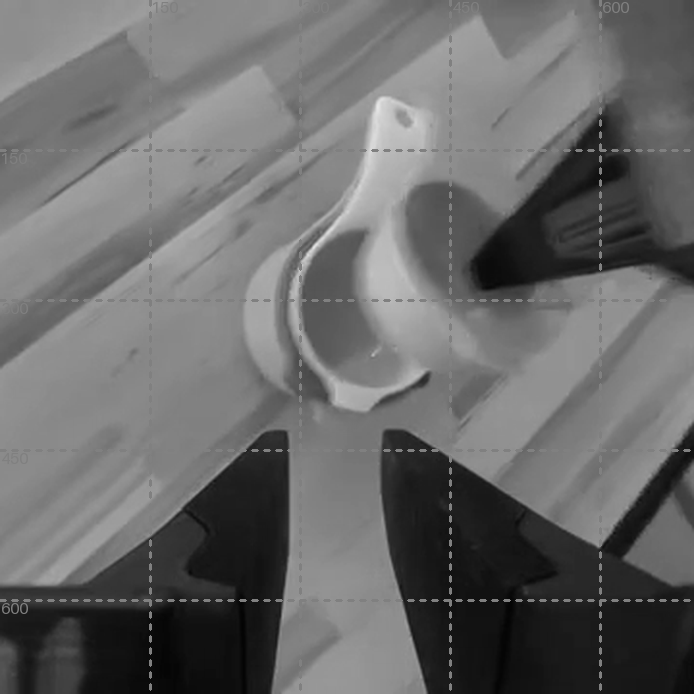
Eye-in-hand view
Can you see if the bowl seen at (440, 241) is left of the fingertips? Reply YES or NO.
NO
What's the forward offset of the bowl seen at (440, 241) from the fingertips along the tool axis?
125 mm
